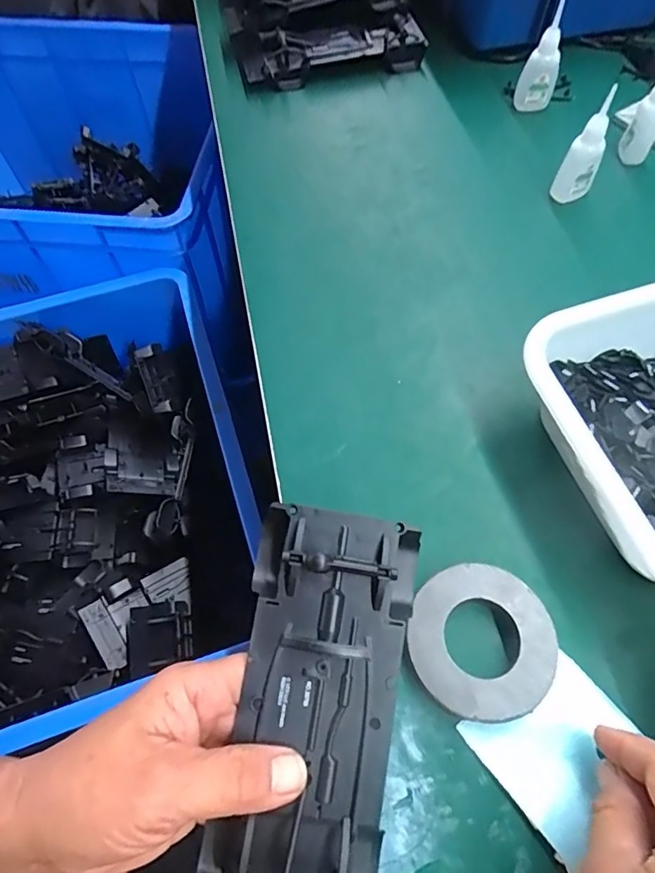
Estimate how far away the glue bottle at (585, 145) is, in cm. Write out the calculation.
Edge pixels: (617, 83), (557, 203)
Physical span ~ 11.0 cm
Span in the image = sqrt((617 - 557)**2 + (203 - 83)**2) = 134 px
Focal length ~ 500 px
Distance from the camera = focal length * physical span / span in the image = 500 * 11.0 / 134 = 41.0 cm
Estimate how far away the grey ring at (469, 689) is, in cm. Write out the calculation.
Edge pixels: (482, 563), (482, 722)
Physical span ~ 8.5 cm
Span in the image = 722 - 563 = 159 px
Distance from the camera = focal length * physical span / span in the image = 500 * 8.5 / 159 = 26.7 cm
